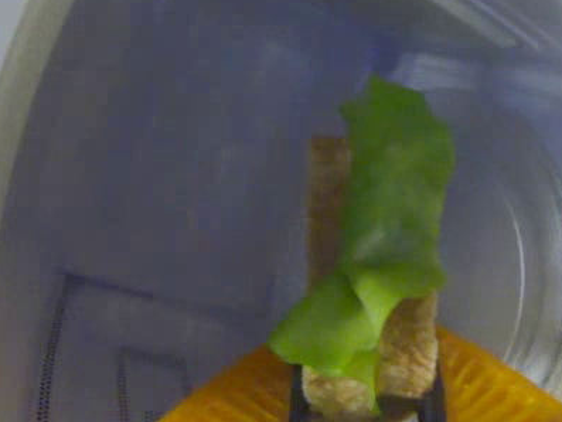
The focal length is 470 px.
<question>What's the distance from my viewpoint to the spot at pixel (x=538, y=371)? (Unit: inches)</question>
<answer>5.9 in</answer>
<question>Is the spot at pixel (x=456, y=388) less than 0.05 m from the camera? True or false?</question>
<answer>false</answer>
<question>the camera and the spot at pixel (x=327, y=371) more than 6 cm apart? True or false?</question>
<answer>true</answer>
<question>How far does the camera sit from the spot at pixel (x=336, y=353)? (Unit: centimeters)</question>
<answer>10.3 cm</answer>
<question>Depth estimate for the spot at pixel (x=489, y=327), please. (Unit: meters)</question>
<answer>0.169 m</answer>
